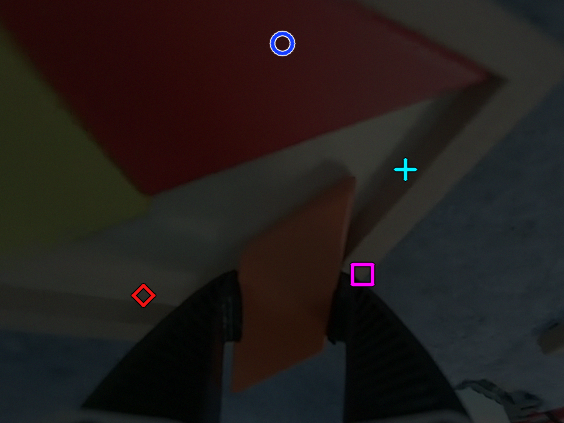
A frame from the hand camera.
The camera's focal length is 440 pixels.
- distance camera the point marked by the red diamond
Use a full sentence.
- The z-distance from the camera to the point marked by the red diamond is 133 mm.
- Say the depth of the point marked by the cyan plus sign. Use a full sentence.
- Seen from the camera, the point marked by the cyan plus sign lies at a depth of 102 mm.
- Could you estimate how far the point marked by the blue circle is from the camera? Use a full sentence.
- The range from the camera to the point marked by the blue circle is 72 mm.
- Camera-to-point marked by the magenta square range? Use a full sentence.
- In camera coordinates, the point marked by the magenta square has a depth of 123 mm.
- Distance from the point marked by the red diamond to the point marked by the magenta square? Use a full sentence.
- The vector from the point marked by the magenta square to the point marked by the red diamond has a length of 64 mm.
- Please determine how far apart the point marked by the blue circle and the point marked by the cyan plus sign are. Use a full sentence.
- distance from the point marked by the blue circle to the point marked by the cyan plus sign is roughly 45 mm
